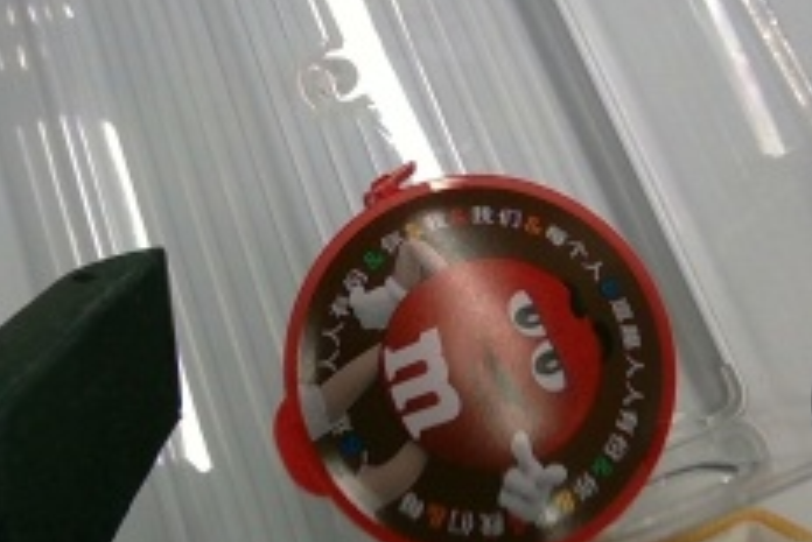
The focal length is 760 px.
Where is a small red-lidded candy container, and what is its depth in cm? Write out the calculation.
Position in the image: (474, 421)
Endpoints: (303, 284), (656, 460)
Apparent size = √((656 − 303)² + (460 − 284)²) = 394 px
Actual size ≈ 6.3 cm
Depth = focal length × actual size ÷ apparent size = 760 × 6.3 ÷ 394 = 12.2 cm
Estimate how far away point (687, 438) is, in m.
0.198
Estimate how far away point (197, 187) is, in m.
0.208
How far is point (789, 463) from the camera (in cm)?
19.8
